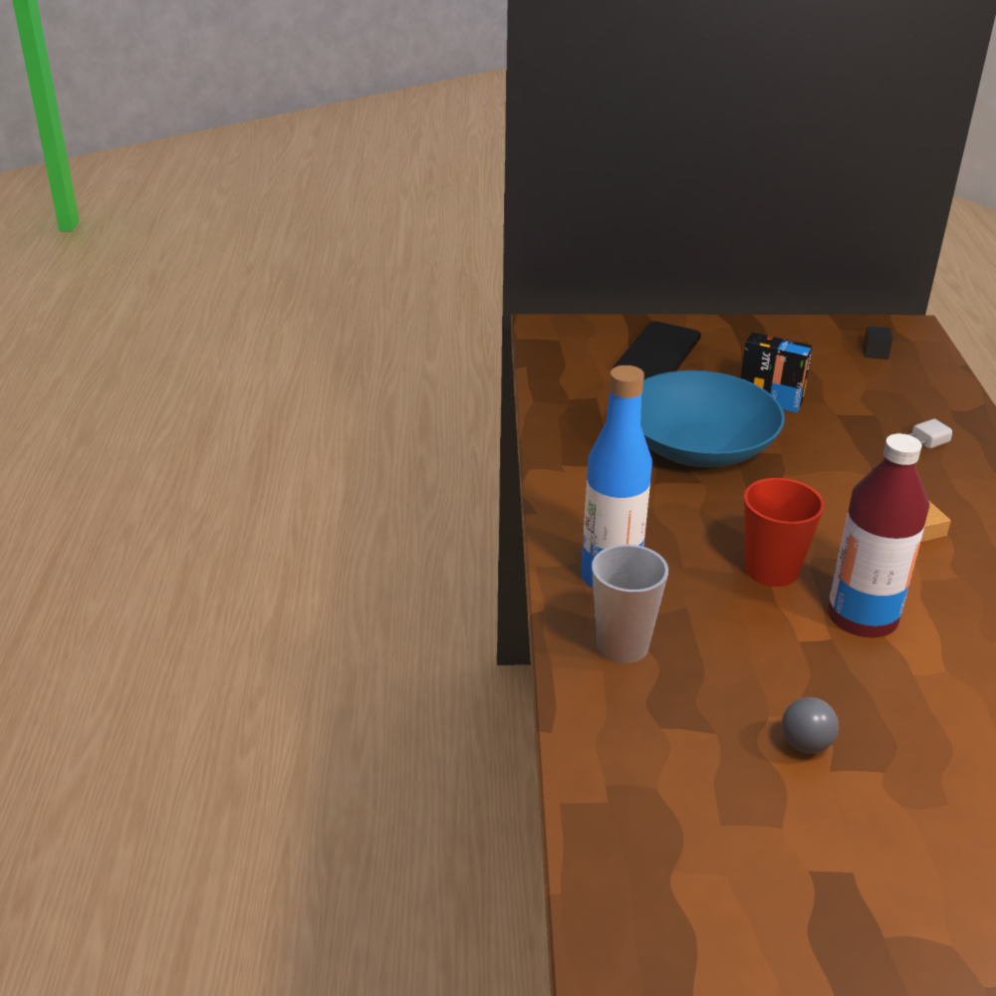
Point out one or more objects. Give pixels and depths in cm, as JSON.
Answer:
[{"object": "bottle", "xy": [618, 473], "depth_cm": 114.5}, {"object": "block", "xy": [877, 343], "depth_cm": 161.3}]

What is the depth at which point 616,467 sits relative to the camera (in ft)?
3.752

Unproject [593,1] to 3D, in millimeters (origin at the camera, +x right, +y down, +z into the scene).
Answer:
(118, -615, 1537)

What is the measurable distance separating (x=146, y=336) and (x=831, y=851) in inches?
100.91

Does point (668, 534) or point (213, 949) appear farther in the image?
point (213, 949)

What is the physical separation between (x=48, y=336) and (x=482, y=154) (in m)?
1.734

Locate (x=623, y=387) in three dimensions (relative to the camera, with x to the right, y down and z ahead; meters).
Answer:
(0.112, -0.098, 1.108)

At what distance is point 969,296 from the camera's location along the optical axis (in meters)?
3.403

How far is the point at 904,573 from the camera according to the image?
1.137 m

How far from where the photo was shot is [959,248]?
144.30 inches

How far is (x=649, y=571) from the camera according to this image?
113.5 centimetres

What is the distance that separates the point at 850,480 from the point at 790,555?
22.8cm

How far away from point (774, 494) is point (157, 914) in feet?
3.554

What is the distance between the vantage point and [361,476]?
2.649m

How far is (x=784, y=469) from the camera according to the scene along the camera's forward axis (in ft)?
4.621

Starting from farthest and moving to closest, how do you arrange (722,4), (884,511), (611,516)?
(722,4) > (611,516) > (884,511)

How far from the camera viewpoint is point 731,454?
1.350 meters

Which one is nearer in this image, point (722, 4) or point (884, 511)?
point (884, 511)
